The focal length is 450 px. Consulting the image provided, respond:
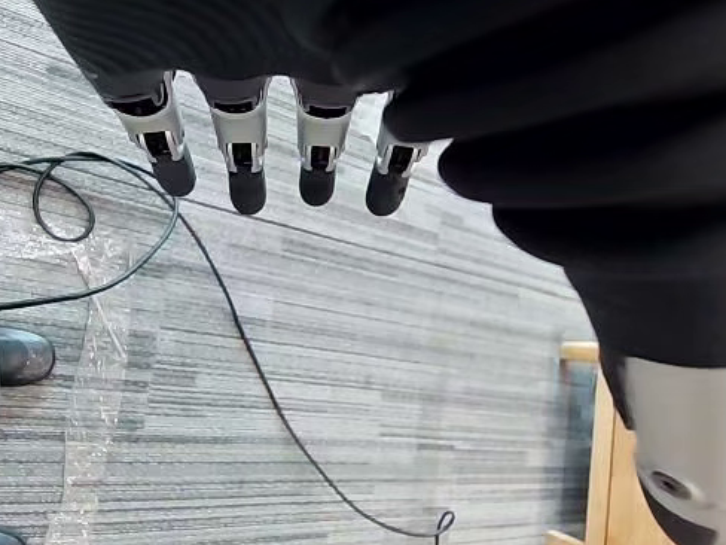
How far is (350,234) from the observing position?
2.594 ft

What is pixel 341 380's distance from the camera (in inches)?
30.22

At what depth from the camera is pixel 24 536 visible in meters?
0.527

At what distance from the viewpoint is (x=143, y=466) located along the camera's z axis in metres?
0.601

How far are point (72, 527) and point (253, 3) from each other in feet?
2.315

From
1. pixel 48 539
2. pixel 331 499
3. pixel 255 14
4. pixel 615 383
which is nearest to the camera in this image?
pixel 255 14

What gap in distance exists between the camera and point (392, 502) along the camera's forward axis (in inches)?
31.89

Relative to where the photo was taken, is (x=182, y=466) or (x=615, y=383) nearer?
(x=615, y=383)

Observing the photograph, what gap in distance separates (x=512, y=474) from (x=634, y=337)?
100.5 cm

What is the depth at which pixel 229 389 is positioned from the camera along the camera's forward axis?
667mm

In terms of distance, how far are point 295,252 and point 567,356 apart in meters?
0.705

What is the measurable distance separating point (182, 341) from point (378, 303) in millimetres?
343

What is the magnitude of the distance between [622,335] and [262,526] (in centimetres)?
73.4

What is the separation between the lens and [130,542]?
58.8 cm

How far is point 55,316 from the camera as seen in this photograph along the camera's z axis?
21.89 inches

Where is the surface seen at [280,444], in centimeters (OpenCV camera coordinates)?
(-13.2, 27.0, 70.5)

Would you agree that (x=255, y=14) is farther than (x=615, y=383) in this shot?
No

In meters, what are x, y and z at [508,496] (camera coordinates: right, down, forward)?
(0.299, 0.465, 0.959)

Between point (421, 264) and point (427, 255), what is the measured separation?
2.4cm

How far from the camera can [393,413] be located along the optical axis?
0.820 metres

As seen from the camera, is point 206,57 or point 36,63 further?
point 36,63

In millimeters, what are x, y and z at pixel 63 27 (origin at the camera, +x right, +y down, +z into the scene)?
(-53, -43, 75)

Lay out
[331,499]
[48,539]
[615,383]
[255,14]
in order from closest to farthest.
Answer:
[255,14] → [615,383] → [48,539] → [331,499]
